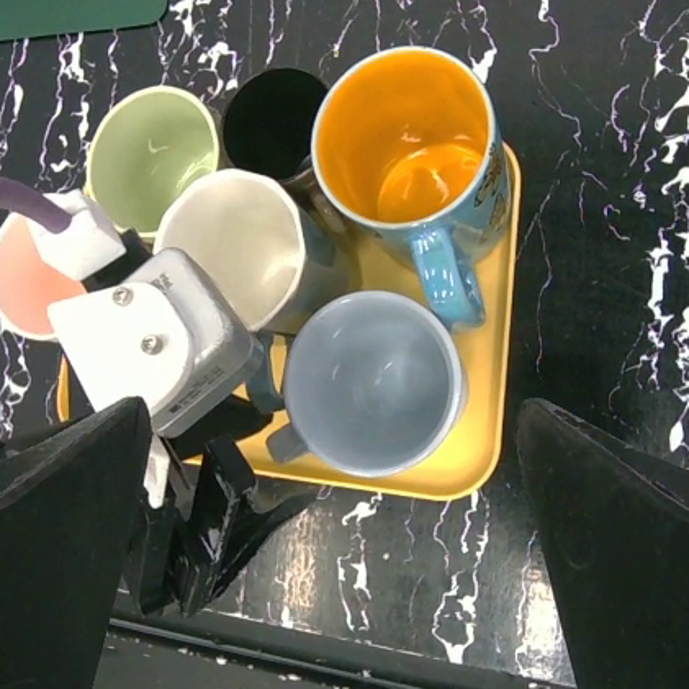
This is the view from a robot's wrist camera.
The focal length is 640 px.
Q: Hey, could you tell me where the mug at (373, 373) sits relative to the gripper camera? Give me x, y, z in cm, with the axes defined as x right, y down, z forward.
A: 2.0, 2.3, 36.6
